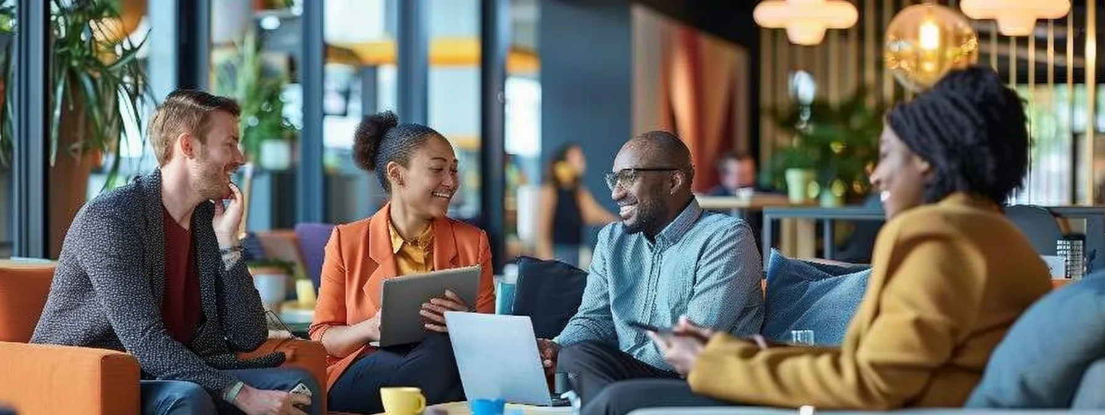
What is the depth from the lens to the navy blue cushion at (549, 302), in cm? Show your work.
Edge pixels: (549, 259), (549, 339)
Physical size across the view: about 21.8 cm
Apparent size = 339 - 259 = 80 px
Focal length: about 1730 px
Distance from the camera = focal length * physical size / apparent size = 1730 * 21.8 / 80 = 471.4 cm
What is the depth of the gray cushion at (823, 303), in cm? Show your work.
Edge pixels: (764, 274), (865, 290)
Physical size across the view: about 25.2 cm
Apparent size = sqrt((865 - 764)^2 + (290 - 274)^2) = 102 px
Distance from the camera = focal length * physical size / apparent size = 1730 * 25.2 / 102 = 427.4 cm
